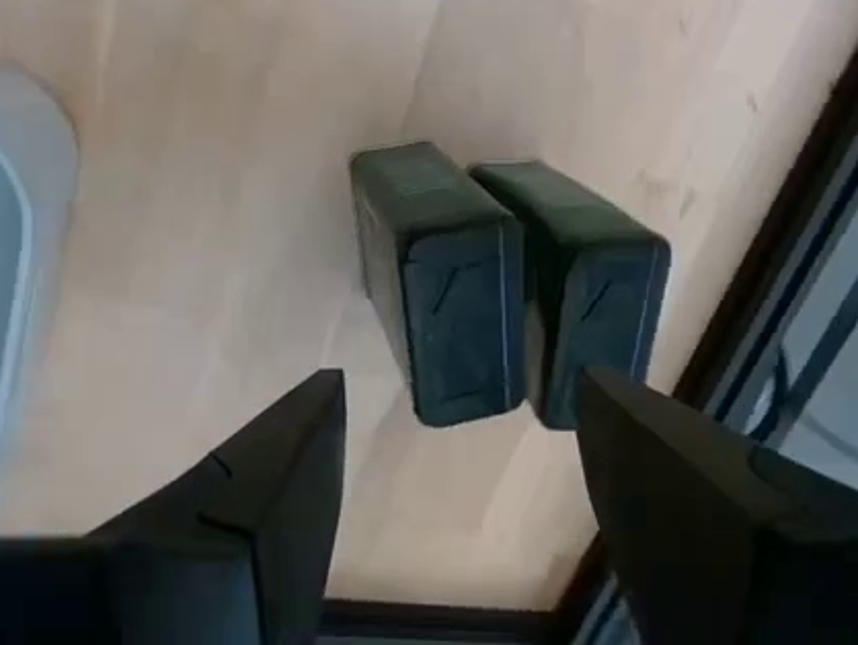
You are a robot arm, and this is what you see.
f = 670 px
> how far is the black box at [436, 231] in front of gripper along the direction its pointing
53 millimeters from the fingertips.
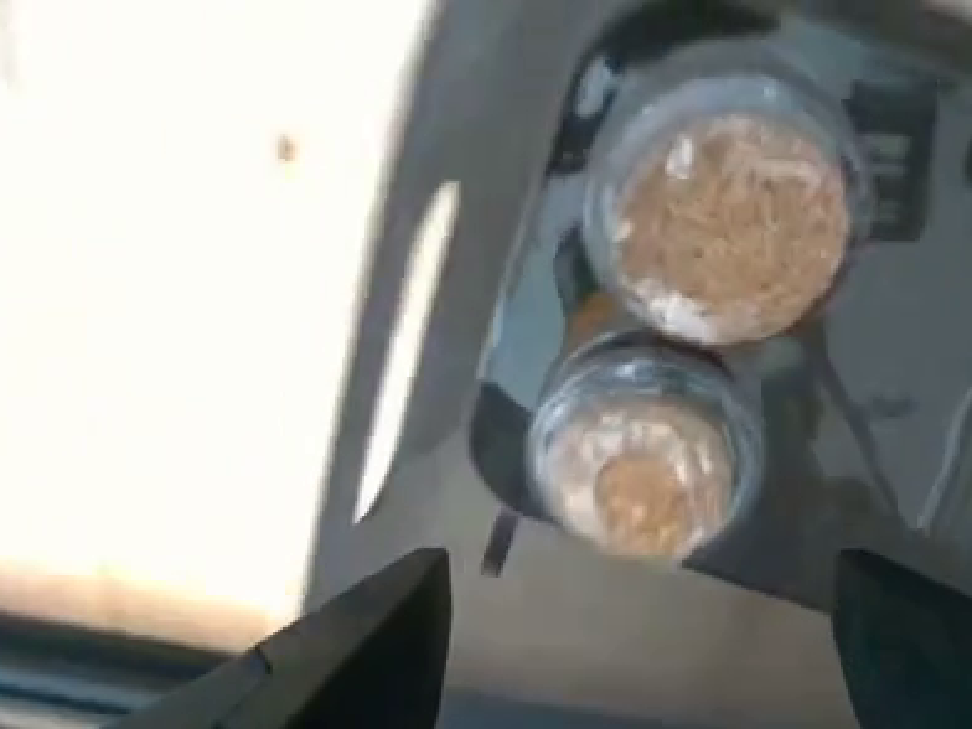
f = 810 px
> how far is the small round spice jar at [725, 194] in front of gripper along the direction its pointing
5 millimeters from the fingertips.
